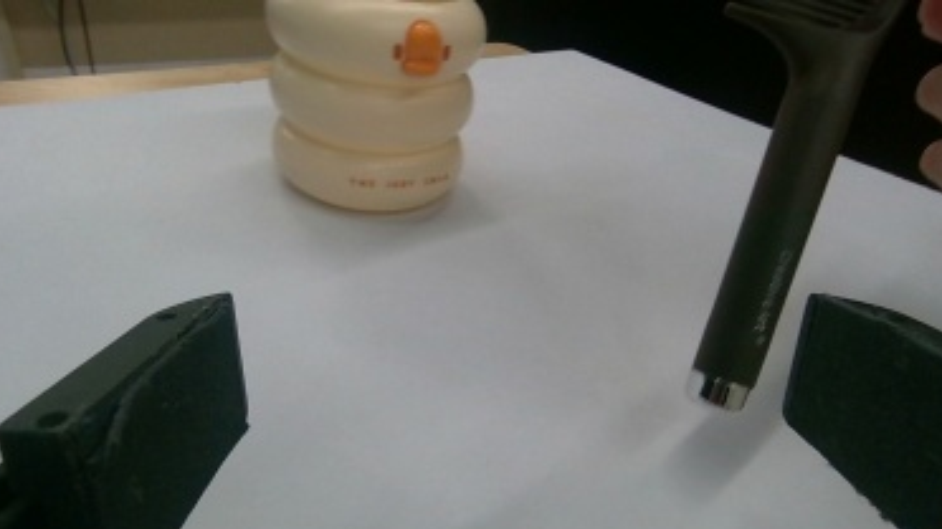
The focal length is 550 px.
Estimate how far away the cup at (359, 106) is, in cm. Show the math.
Physical span ≈ 9.3 cm
Endpoints: (277, 106), (469, 106)
Span in pixels = 469 − 277 = 192 px
Distance from the camera = focal length × physical span ÷ span in pixels = 550 × 9.3 ÷ 192 = 26.6 cm
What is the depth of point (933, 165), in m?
0.22
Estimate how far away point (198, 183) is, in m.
0.28
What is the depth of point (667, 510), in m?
0.17
